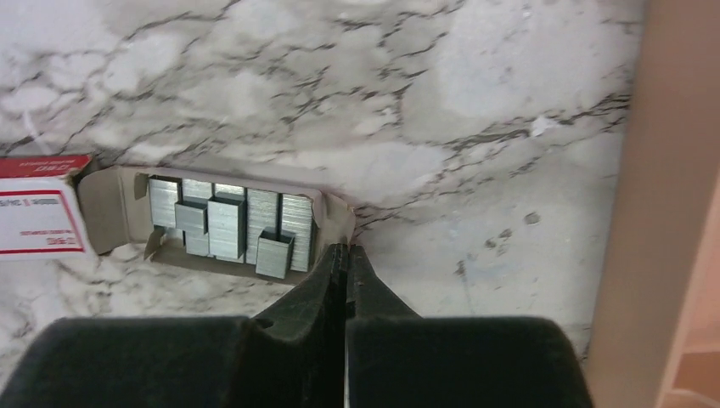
Can you tell me whether the spot at <306, 316> or the spot at <689, 118> is closer to the camera? The spot at <306, 316>
The spot at <169, 269> is how far from the camera? Answer in centimeters. 16.5 cm
Determine the distance from the spot at <306, 316> to the spot at <689, 118>. Answer in centimeters. 11.9 cm
Say which is nearer to the lens: the spot at <433, 231> or the spot at <191, 27>. The spot at <191, 27>
Is the spot at <698, 113> at less than 5 cm from the camera? True or false? False
how far away is the spot at <278, 43> from the camera in this shot
Answer in centimeters. 12.7 cm
Distance between the spot at <169, 269> and the spot at <191, 27> please
Answer in centimeters. 10.2 cm
